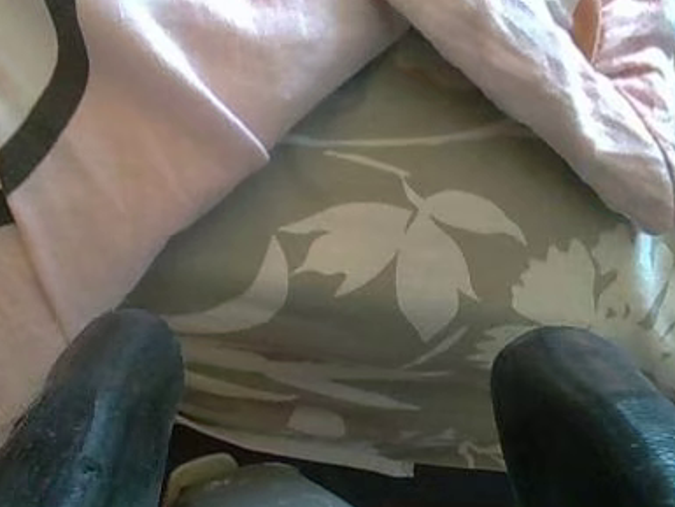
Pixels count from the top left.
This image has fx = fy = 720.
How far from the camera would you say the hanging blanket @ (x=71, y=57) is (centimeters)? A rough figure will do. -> 21
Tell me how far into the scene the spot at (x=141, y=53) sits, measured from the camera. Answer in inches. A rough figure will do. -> 8
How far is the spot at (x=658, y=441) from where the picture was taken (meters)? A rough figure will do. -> 0.07
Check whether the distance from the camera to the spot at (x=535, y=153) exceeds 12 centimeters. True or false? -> true
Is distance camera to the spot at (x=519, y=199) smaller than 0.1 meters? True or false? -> false
